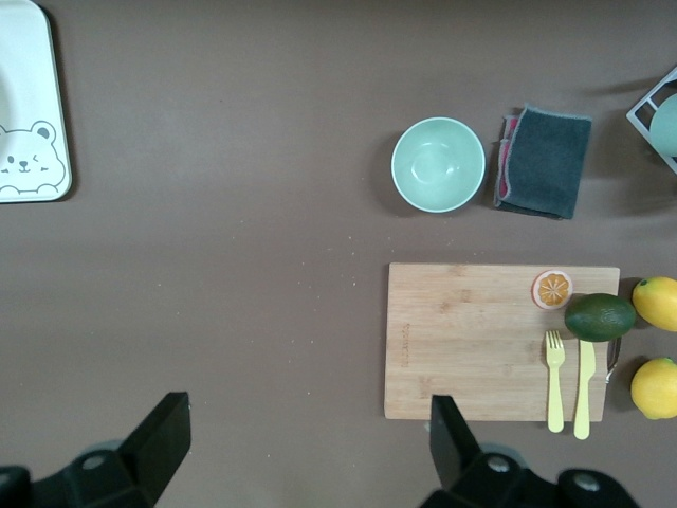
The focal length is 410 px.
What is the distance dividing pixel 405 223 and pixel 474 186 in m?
0.109

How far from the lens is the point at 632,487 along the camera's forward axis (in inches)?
25.07

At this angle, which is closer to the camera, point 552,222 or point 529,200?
point 529,200

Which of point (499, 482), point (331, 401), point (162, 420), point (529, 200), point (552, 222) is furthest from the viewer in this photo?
point (331, 401)

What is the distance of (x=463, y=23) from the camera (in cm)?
54.8

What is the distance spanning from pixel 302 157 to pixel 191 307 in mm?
277

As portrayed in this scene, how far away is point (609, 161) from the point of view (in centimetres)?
56.8

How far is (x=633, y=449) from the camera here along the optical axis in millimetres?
628

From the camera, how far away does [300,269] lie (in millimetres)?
602

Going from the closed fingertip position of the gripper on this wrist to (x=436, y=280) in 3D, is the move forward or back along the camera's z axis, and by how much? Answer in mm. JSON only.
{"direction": "forward", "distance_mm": 420}

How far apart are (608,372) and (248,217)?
1.904 ft

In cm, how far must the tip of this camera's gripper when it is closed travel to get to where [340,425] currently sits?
51.4

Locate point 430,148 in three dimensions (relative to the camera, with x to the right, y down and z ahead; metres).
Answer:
(0.120, -0.145, 0.553)

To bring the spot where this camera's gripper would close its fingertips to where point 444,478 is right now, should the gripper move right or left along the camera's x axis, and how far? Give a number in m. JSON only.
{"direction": "right", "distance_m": 0.043}

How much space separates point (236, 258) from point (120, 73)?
0.305 meters

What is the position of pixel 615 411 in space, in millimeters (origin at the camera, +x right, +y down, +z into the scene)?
(419, 237, 619)

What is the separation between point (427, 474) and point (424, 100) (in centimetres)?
56.7

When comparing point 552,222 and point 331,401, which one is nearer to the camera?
point 552,222

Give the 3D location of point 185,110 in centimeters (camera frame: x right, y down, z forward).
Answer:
(-21.9, -20.4, 57.3)

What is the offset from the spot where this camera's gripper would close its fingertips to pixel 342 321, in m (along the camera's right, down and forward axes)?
(0.013, 0.038, 0.447)

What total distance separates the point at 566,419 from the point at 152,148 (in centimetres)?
72.7

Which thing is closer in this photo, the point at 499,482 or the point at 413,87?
the point at 499,482

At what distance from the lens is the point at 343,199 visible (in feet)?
1.921

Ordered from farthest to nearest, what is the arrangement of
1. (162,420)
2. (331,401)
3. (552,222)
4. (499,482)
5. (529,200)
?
1. (331,401)
2. (552,222)
3. (529,200)
4. (162,420)
5. (499,482)

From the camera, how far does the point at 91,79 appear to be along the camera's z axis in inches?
22.44

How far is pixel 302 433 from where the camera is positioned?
2.096 feet

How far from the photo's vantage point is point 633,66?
550mm
